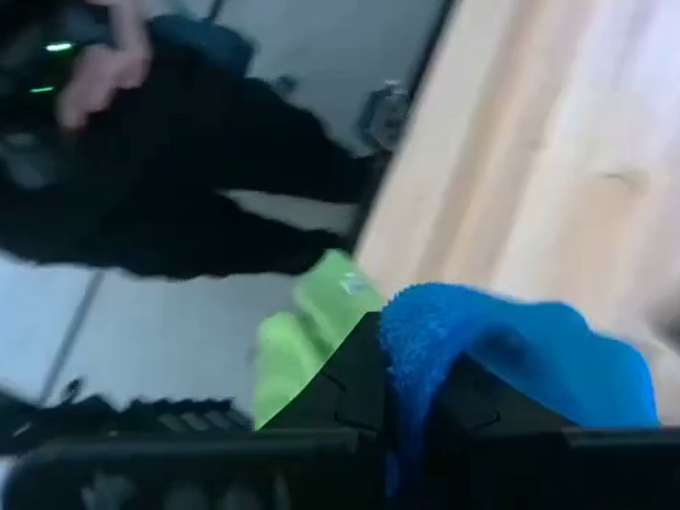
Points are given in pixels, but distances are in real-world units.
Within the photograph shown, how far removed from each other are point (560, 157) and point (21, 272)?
8.584 ft

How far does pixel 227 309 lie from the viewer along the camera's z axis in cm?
162.8

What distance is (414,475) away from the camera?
7.7 centimetres

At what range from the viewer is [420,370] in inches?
3.08

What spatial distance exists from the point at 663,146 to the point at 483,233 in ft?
0.521

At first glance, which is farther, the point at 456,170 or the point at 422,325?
the point at 456,170

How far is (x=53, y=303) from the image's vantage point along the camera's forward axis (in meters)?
2.135

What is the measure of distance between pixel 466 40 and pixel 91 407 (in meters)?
0.612

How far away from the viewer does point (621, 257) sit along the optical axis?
1.183 feet

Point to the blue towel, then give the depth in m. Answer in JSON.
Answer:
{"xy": [435, 333], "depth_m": 0.084}

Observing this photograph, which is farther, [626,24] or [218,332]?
[218,332]

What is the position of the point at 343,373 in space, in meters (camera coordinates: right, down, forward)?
(0.001, 0.019, 0.073)

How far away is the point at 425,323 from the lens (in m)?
0.090

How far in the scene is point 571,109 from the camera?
410mm

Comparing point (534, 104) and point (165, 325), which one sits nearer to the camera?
point (534, 104)

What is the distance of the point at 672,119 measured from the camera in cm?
36.7

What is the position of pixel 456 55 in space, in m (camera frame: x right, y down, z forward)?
(0.124, -0.211, 0.483)

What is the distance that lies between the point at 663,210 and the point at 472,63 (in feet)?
0.770
